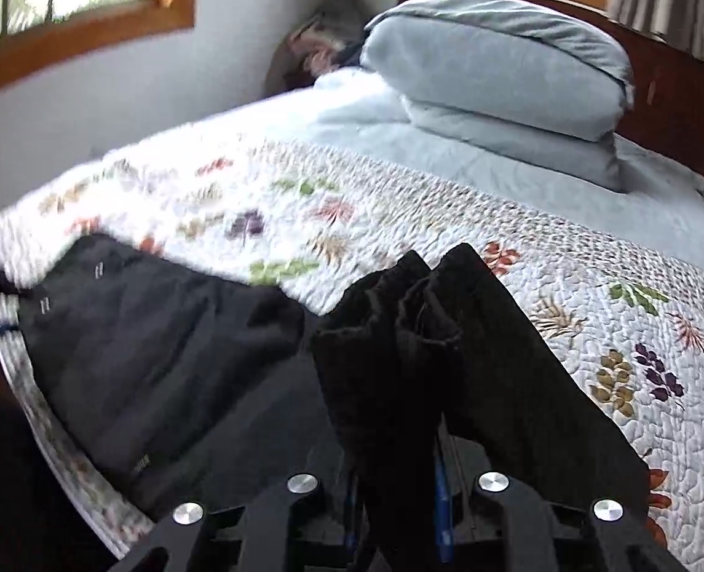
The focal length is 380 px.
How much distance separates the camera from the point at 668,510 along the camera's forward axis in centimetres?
20.1

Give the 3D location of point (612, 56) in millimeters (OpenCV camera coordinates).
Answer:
(667, -644, 688)

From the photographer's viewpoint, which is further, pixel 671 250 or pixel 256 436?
pixel 671 250

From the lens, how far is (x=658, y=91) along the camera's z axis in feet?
3.842

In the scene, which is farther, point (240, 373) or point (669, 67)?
point (669, 67)

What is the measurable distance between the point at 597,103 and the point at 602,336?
2.231 ft

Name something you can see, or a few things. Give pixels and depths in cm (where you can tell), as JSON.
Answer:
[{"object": "black pants", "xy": [149, 350], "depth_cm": 31.6}, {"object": "trouser legs", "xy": [457, 350]}]

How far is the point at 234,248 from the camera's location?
1.715 ft

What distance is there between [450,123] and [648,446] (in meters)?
0.933

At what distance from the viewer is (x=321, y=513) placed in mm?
70

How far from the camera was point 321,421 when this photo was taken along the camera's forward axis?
296mm

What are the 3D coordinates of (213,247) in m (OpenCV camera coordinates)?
(-0.203, -0.058, 0.521)

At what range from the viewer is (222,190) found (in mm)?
670

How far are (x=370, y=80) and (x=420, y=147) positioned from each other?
0.510 m

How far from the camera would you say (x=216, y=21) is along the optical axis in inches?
55.24

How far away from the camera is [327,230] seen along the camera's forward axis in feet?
1.925

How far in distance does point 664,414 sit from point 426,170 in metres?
0.681

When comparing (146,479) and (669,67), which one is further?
(669,67)
